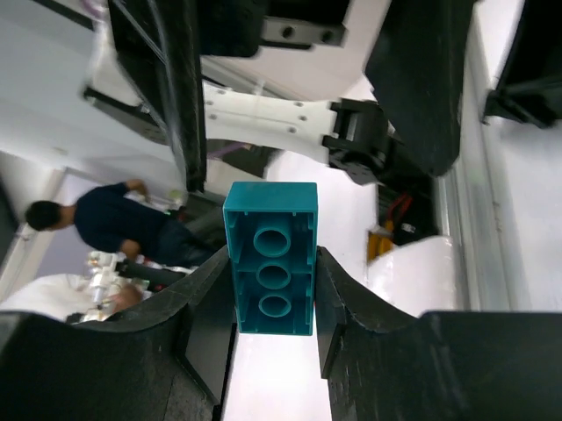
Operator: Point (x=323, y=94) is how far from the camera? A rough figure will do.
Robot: 0.77 metres.
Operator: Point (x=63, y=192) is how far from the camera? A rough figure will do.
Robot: 2.90 metres.
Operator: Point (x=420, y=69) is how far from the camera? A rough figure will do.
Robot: 0.13 metres.
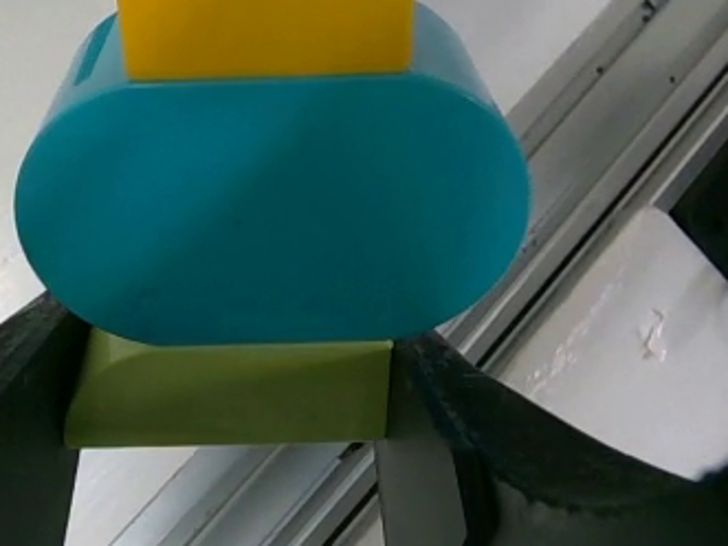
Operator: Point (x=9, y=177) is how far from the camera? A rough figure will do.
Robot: 0.29 metres.
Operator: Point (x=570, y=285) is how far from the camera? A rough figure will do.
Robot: 0.36 metres.
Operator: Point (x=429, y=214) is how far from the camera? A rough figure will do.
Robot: 0.11 metres.
